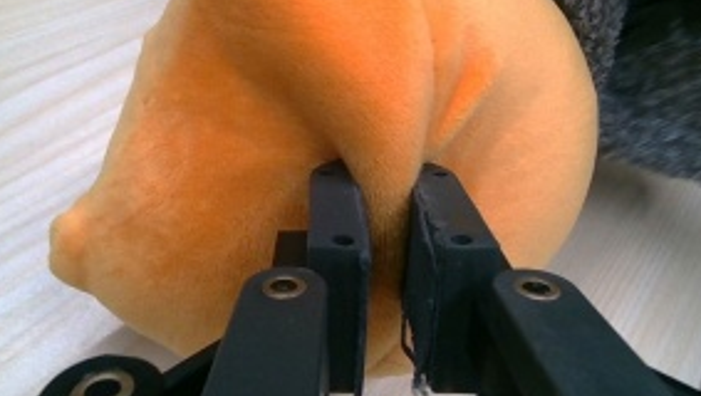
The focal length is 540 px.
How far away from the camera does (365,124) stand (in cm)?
9.4

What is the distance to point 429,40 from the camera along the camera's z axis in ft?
0.314

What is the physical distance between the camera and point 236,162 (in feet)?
0.349

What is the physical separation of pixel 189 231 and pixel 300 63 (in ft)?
0.142

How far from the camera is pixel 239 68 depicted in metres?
0.099

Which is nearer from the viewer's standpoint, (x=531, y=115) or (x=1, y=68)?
(x=531, y=115)

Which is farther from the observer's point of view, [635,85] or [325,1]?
[635,85]

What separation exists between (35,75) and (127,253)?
0.456 ft

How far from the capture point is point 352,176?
0.100 meters

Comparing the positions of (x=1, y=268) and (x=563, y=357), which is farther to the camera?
(x=1, y=268)

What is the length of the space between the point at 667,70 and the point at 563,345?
15.1 cm

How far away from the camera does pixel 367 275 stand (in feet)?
0.267

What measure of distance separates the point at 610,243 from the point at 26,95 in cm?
24.9

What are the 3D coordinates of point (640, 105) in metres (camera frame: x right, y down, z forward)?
(0.101, -0.032, 0.189)

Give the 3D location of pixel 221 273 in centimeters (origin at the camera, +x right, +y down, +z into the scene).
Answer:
(-2.7, 1.6, 11.2)

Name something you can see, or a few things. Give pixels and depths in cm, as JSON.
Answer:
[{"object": "orange plush", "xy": [328, 68], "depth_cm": 9.2}]

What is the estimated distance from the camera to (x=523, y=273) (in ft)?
0.253

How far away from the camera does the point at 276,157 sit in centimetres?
10.5
